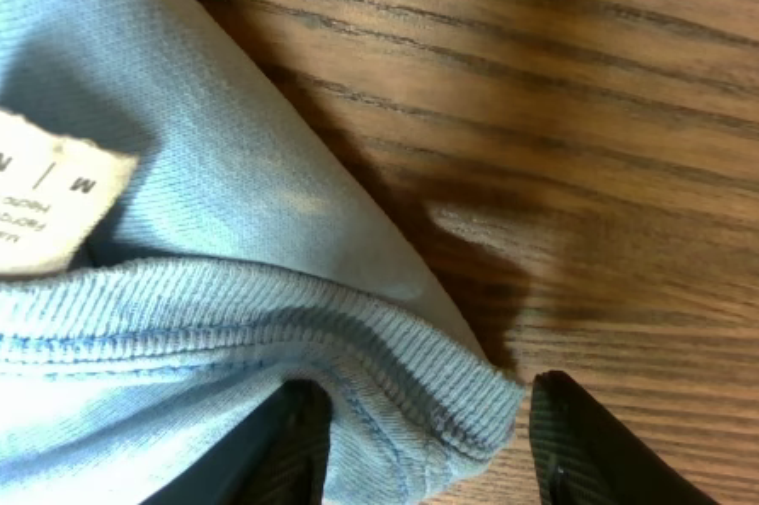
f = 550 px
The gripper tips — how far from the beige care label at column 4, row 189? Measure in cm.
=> Around 7.5 cm, I'd say.
